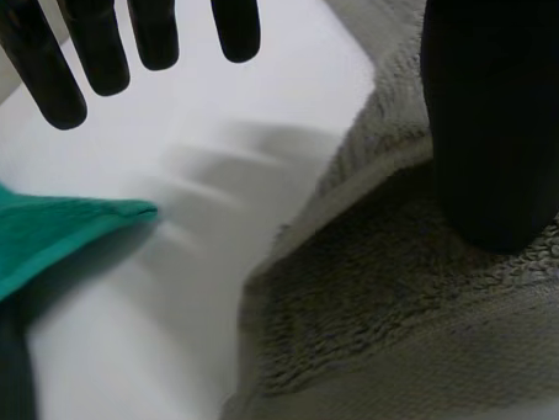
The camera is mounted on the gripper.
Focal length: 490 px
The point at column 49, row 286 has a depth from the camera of 0.21 m.
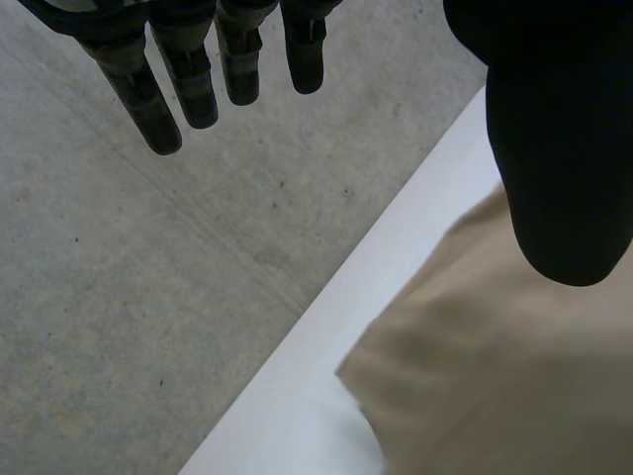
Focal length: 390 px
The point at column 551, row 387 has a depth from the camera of 0.20 m.
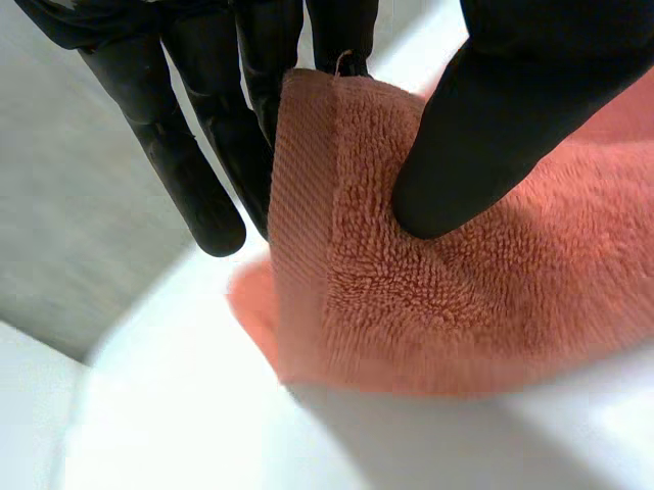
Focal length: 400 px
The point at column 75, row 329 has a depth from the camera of 0.58 m.
